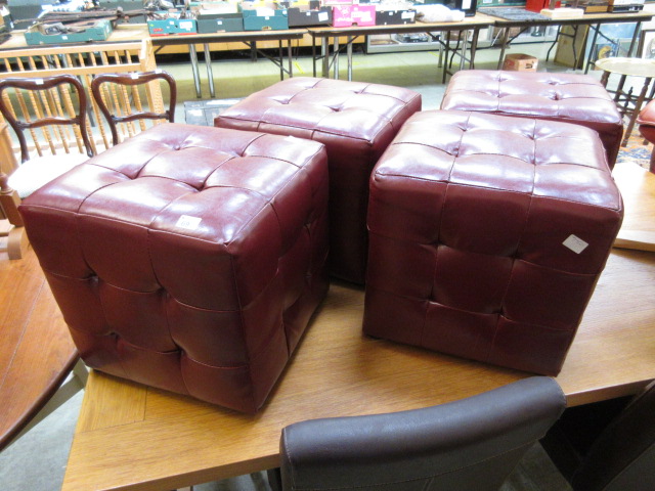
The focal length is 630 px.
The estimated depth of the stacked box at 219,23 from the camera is 493.6cm.
